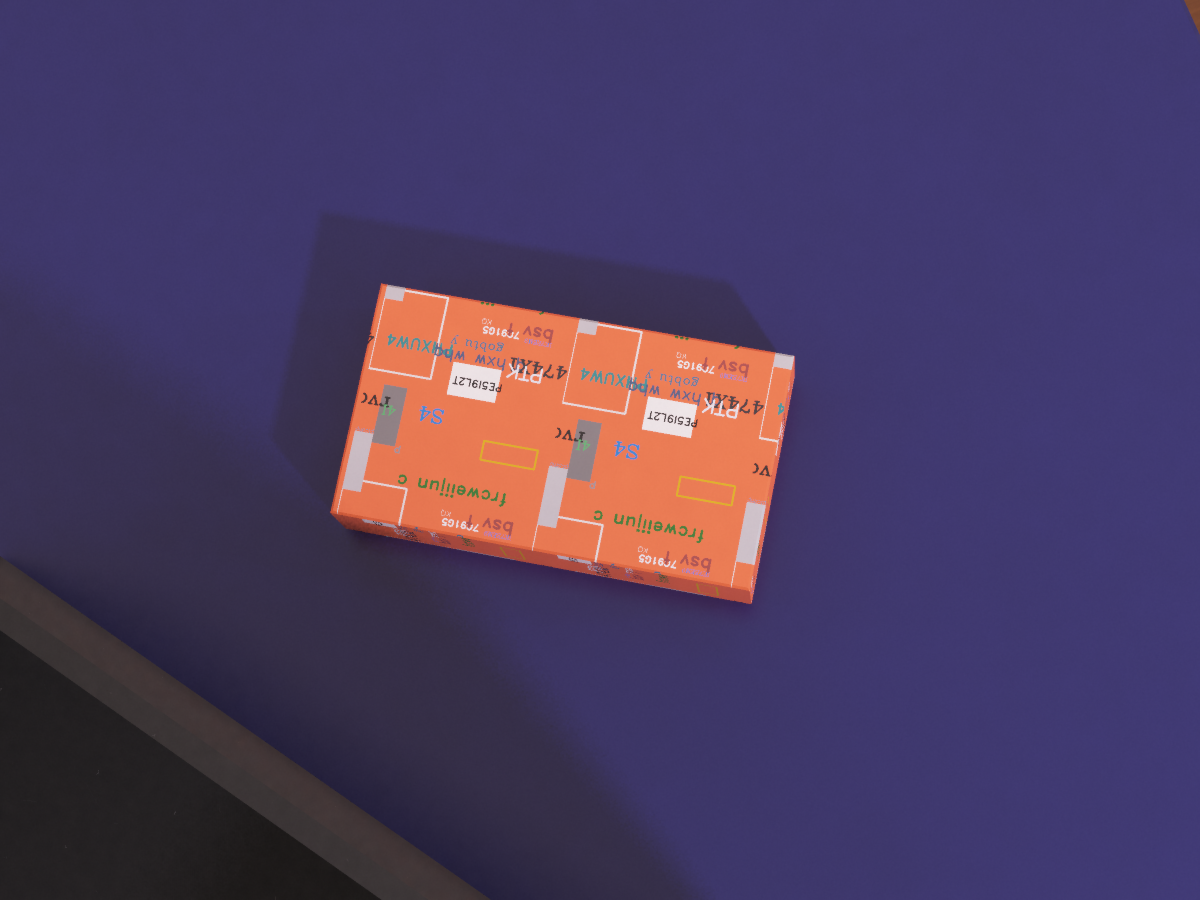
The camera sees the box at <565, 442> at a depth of 0.86m.
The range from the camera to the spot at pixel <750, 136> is 0.91m.
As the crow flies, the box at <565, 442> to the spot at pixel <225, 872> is 0.18m.
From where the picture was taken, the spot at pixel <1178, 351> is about 0.88m away.
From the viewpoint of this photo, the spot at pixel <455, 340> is 0.87m away.
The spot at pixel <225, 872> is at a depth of 0.86m.
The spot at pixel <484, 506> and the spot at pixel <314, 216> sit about 0.13m from each other.
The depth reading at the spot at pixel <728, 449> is 0.85m.
